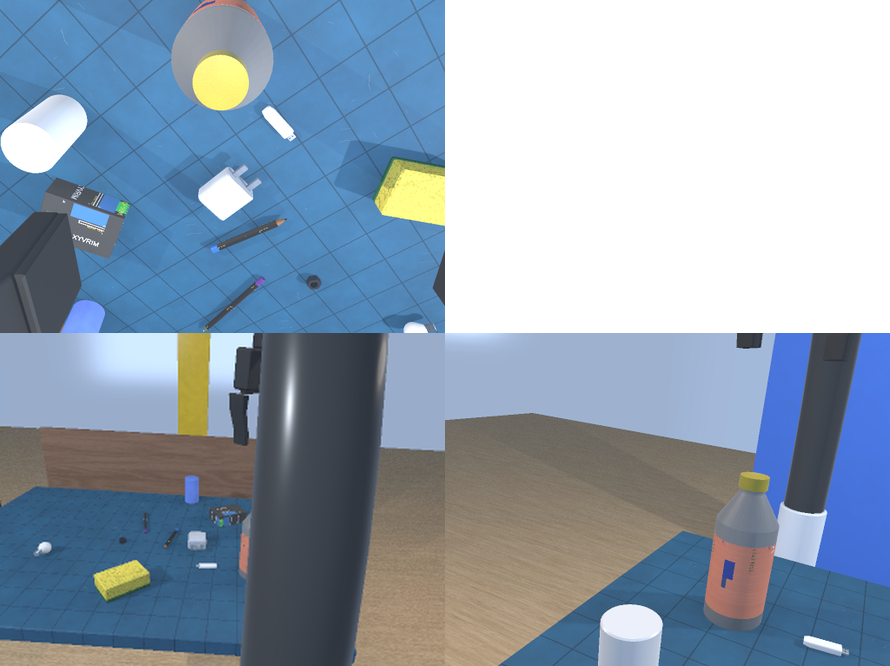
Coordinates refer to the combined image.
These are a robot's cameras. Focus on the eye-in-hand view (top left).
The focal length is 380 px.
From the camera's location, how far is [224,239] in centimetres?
45.6

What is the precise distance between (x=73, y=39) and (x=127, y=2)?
6.2 centimetres

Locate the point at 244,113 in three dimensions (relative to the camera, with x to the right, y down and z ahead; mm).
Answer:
(22, -53, 381)

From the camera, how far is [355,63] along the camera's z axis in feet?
1.17

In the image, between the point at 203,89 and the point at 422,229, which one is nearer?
the point at 203,89

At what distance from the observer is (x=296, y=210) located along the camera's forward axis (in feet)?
1.43

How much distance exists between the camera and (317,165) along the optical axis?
0.41 m

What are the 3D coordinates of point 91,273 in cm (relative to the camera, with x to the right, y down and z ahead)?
(-16.9, 13.9, 48.7)

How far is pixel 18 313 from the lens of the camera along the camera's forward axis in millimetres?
78

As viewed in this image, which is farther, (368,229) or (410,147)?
(368,229)

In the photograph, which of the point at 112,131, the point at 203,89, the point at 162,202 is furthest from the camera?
the point at 162,202

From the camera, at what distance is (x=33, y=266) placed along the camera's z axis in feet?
0.26

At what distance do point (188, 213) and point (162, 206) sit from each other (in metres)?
0.03

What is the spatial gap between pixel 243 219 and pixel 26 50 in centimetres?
28.3

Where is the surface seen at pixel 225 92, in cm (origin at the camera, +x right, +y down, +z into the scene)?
(0.2, -4.0, 20.3)

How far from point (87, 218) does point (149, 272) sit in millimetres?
124

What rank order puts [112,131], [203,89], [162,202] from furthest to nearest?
[162,202] > [112,131] > [203,89]

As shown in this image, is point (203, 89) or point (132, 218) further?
point (132, 218)

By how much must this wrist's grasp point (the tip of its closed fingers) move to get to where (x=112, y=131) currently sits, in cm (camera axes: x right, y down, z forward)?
(-12.4, -5.9, 29.2)

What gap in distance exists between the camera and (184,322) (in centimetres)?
52.7

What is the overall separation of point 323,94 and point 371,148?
0.08 m

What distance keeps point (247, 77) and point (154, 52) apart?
0.18 metres

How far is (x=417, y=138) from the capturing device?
390mm

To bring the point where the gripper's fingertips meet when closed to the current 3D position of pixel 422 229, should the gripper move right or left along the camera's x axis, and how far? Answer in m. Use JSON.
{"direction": "right", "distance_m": 0.226}

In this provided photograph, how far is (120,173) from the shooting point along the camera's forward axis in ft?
1.36

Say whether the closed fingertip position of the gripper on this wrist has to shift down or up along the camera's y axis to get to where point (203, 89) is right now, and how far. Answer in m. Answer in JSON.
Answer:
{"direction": "up", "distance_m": 0.064}

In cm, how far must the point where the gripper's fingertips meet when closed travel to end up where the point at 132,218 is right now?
36.5
